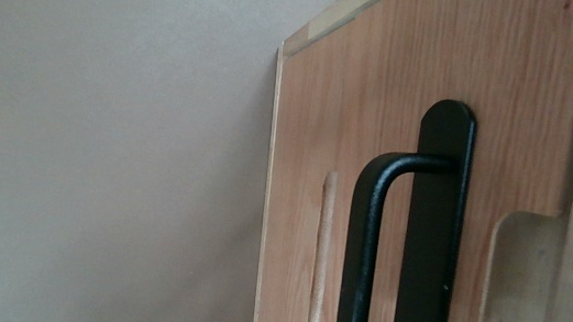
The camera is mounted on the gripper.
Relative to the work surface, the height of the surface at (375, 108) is 7.2 in.
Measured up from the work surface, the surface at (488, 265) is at 10.6 in.
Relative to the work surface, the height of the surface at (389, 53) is 7.5 in.
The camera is 15.0 in above the work surface.
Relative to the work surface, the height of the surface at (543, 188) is 11.1 in.
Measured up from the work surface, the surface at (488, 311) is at 10.7 in.
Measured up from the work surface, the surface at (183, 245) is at 0.0 in.
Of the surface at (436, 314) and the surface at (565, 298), the surface at (436, 314) is lower.
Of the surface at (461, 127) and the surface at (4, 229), the surface at (4, 229) is lower.
